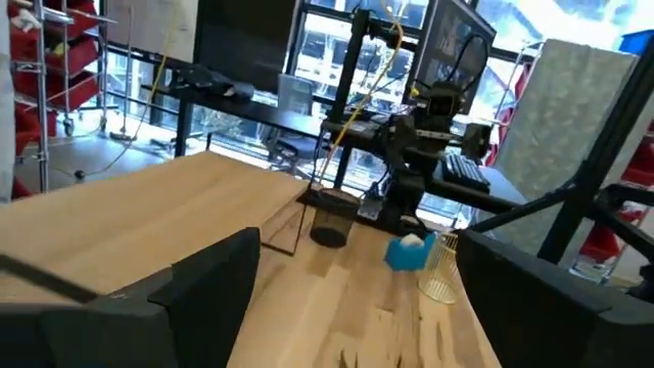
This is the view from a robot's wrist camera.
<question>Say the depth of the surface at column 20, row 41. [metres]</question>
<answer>That's 1.231 m.</answer>
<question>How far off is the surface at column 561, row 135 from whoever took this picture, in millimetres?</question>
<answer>Its depth is about 2534 mm.</answer>
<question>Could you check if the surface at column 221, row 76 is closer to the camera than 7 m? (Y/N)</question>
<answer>Y</answer>
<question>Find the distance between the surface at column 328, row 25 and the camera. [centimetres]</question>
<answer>It's 340.5 cm away.</answer>
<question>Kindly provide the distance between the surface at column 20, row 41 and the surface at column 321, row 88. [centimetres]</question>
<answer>roughly 262.2 cm</answer>
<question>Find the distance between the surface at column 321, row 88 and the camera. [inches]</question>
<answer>140.5 in from the camera.</answer>
